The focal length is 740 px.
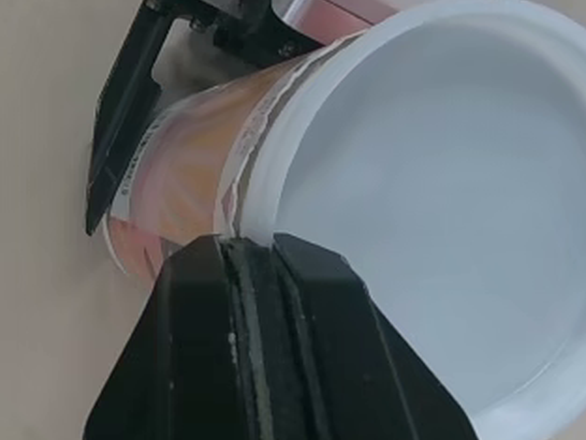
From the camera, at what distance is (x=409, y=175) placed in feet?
0.384

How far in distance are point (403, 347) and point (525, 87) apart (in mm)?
56

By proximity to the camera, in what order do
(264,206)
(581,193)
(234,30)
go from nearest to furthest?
1. (264,206)
2. (581,193)
3. (234,30)

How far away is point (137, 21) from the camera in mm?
187

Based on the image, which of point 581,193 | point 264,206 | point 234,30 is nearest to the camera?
point 264,206

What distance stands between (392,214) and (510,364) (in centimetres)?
3.1

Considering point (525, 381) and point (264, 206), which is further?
point (525, 381)

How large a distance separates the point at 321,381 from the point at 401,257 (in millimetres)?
57

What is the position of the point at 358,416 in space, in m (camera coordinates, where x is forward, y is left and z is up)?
(0.064, -0.005, -0.016)

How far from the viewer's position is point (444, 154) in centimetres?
11.6

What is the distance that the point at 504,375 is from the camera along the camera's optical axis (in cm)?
12.5

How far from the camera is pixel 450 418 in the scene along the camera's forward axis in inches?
2.64

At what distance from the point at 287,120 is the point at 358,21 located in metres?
0.068

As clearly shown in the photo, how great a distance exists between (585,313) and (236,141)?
2.43 inches

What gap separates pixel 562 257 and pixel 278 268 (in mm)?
62

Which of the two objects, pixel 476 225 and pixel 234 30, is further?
pixel 234 30

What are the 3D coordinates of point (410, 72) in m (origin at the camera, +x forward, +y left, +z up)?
(0.108, -0.017, 0.021)

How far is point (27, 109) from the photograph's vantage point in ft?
0.708

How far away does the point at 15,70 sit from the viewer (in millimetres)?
214

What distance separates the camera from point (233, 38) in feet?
0.631

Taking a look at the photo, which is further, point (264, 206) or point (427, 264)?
point (427, 264)

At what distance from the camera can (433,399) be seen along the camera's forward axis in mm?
68

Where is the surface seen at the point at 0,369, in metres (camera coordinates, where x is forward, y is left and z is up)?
(0.219, 0.090, -0.047)
